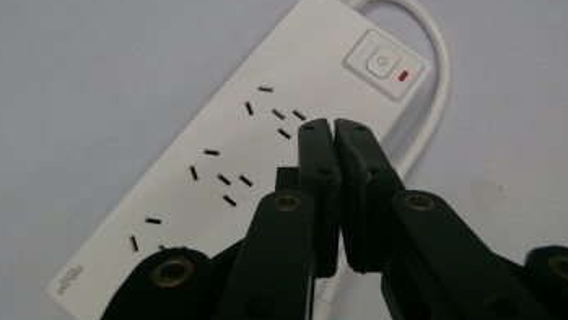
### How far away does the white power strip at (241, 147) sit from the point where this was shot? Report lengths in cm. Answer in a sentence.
The camera sees the white power strip at (241, 147) at a depth of 18.4 cm.

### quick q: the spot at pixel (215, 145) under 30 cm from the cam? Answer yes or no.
yes

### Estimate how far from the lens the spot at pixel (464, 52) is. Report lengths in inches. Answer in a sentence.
In this image, the depth of the spot at pixel (464, 52) is roughly 8.4 in.

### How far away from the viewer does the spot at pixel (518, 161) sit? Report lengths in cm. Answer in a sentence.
The distance from the camera to the spot at pixel (518, 161) is 19.9 cm.

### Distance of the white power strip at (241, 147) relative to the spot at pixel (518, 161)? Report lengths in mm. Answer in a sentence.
Taking depth into account, the spot at pixel (518, 161) and the white power strip at (241, 147) are 161 mm apart.

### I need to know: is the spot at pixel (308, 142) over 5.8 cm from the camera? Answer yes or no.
yes

